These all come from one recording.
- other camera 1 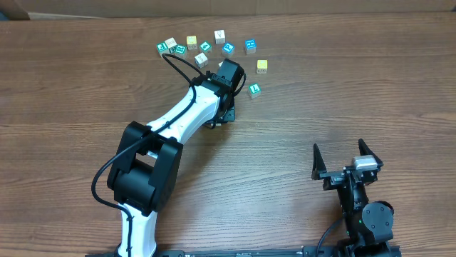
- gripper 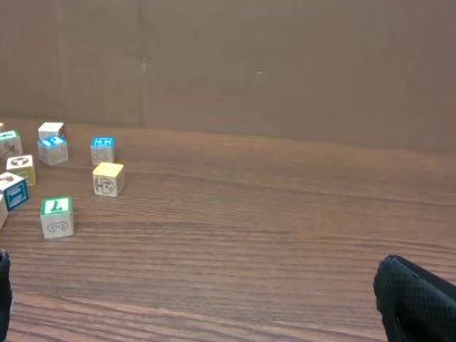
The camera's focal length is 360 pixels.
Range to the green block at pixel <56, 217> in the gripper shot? 368 mm
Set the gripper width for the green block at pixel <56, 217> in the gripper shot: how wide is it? 32 mm
